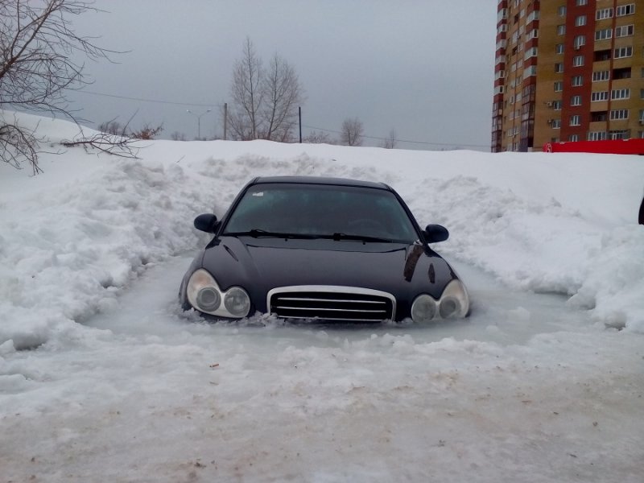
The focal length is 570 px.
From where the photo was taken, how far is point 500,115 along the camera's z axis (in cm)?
7888

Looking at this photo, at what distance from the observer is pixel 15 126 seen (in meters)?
10.1

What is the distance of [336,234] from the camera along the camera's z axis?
193 inches

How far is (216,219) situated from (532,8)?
69349 mm

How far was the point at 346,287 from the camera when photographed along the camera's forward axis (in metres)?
3.92

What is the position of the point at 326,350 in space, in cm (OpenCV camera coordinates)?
(3, 68, 354)

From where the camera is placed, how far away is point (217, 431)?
2.52 metres

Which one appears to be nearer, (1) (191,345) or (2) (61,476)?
(2) (61,476)

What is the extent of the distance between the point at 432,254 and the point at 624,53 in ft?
216

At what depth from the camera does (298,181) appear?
573 centimetres

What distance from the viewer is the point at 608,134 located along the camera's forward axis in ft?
198

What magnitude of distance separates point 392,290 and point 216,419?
1.79 meters

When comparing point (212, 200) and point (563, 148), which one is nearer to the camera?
point (212, 200)

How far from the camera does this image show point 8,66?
973 centimetres

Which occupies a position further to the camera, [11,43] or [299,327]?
[11,43]

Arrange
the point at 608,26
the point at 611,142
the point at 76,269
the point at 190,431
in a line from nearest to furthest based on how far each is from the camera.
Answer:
the point at 190,431
the point at 76,269
the point at 611,142
the point at 608,26

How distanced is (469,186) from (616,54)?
194 ft

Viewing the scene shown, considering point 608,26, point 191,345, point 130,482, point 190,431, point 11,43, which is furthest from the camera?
point 608,26

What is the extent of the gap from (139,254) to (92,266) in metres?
1.28

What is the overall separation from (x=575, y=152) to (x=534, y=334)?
1626 centimetres

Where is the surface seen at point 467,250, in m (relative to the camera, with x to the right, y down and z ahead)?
(2.21, 0.14, 8.62)

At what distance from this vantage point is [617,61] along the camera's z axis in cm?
6003

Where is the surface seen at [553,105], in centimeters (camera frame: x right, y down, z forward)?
(2630, -1550, 6438)
